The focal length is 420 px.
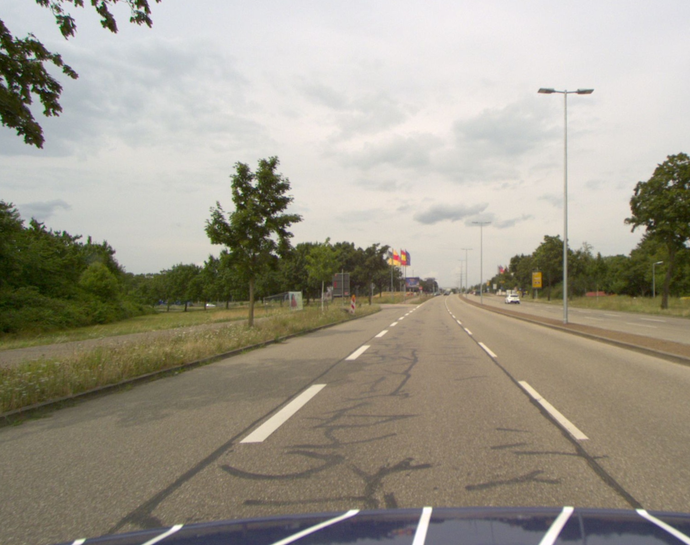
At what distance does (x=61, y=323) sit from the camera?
4132 centimetres

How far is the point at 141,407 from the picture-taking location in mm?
7506

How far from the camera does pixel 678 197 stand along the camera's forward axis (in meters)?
25.6

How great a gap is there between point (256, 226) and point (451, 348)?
843 centimetres

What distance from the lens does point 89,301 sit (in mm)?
50163

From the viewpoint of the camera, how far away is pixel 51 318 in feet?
127

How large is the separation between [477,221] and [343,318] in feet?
94.9

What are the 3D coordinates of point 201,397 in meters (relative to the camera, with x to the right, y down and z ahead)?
(-2.42, 2.25, 7.96)

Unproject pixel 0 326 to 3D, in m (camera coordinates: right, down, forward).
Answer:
(-21.60, 3.67, 32.08)

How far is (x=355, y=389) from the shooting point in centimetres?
765

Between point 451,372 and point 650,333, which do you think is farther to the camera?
point 650,333

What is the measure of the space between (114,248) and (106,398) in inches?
2504

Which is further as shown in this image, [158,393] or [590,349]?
[590,349]

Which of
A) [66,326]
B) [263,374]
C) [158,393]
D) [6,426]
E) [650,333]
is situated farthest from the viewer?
[66,326]

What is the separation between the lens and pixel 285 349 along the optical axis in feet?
47.2

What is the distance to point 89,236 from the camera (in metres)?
65.0

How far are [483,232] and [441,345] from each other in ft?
129

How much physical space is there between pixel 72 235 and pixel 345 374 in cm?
7083

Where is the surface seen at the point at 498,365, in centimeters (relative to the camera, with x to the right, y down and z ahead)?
(361, 214, 902)

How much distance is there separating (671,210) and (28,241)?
5927cm

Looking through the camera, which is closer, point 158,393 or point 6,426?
point 6,426

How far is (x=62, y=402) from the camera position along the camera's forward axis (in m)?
7.48

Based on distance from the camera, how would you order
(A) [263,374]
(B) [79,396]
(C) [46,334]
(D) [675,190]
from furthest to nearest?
(C) [46,334] > (D) [675,190] > (A) [263,374] > (B) [79,396]
